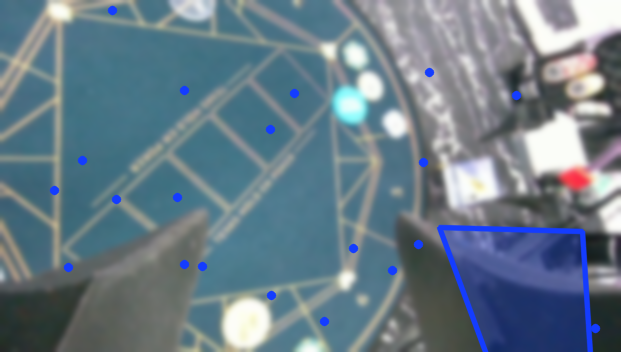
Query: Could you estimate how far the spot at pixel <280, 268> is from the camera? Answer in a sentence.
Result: The distance between the camera and the spot at pixel <280, 268> comes out to 36 centimeters.
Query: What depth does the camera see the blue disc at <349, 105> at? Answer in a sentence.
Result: From the viewpoint of this photo, the blue disc at <349, 105> is 41 centimeters away.
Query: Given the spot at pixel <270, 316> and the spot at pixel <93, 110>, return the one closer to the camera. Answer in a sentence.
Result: Checking the spot at pixel <270, 316> against the spot at pixel <93, 110>, the one with less depth is the spot at pixel <93, 110>.
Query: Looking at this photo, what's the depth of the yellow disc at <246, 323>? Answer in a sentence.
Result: The image puts the yellow disc at <246, 323> at a depth of 33 centimeters.
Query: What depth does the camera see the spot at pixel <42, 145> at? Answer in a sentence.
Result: The spot at pixel <42, 145> is at a depth of 28 centimeters.
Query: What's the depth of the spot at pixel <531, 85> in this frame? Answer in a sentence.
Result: Along the camera's viewing axis, the spot at pixel <531, 85> is 54 centimeters out.
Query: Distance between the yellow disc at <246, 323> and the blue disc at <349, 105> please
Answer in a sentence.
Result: The Euclidean distance from the yellow disc at <246, 323> to the blue disc at <349, 105> measures 29 centimeters.
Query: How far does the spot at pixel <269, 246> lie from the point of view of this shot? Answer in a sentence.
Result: The distance between the camera and the spot at pixel <269, 246> comes out to 36 centimeters.
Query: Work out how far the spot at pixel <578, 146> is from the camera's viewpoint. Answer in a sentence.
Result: The spot at pixel <578, 146> appears at a camera distance of 29 centimeters.
